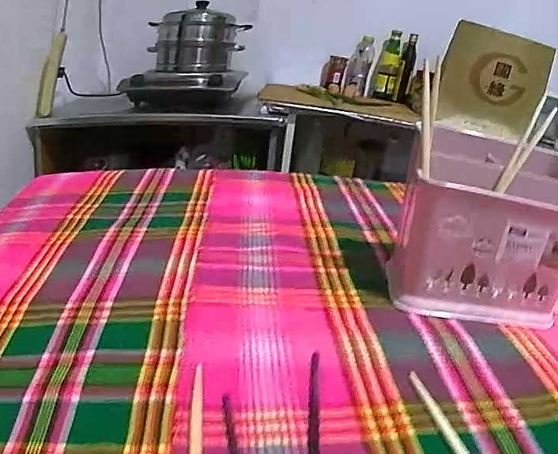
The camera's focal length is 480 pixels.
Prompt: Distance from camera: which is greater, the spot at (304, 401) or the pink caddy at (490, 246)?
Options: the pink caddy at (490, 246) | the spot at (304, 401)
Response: the pink caddy at (490, 246)

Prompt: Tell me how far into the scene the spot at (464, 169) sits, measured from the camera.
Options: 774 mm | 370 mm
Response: 370 mm

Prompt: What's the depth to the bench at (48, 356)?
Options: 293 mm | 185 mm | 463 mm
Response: 293 mm

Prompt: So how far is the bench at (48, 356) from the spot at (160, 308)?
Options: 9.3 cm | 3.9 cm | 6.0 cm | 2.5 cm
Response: 9.3 cm

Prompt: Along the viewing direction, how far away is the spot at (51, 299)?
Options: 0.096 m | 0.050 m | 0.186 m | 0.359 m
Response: 0.359 m

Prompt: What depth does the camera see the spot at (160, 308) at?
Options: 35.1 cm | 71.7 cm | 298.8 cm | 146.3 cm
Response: 35.1 cm

